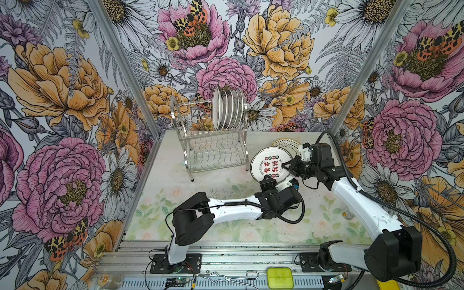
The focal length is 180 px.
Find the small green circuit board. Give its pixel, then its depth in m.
(174, 280), 0.720 m
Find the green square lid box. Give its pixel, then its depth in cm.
(278, 278), 70.5 cm
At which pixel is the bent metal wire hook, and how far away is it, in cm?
(213, 276), 72.7 cm
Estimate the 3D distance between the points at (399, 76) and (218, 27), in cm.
79.0
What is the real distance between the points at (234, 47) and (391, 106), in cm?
75.2
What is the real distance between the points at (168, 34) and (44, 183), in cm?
72.6
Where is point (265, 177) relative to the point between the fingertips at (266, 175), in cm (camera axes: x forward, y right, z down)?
-1.8, -0.8, 0.5
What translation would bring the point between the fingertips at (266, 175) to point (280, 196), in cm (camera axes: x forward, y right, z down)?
-20.4, 1.6, 4.2
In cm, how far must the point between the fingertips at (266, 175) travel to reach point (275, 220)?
23.0
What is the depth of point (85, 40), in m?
0.683
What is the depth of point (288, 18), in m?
0.783
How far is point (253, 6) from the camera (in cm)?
75.5
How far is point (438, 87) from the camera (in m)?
0.614
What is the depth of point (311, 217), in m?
0.881
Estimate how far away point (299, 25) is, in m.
0.803
